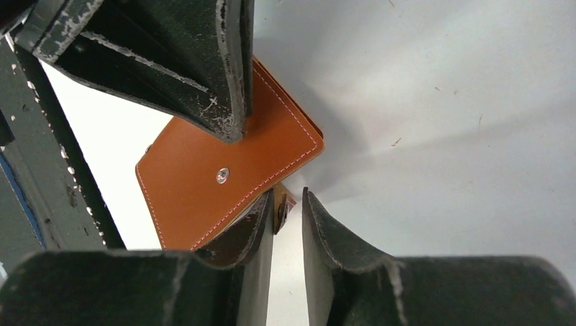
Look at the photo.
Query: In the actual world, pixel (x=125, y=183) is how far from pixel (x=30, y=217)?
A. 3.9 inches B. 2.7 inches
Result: A
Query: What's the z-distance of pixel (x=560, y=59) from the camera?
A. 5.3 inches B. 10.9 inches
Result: A
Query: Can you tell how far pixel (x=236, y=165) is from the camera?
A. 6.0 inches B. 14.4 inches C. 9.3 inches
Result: A
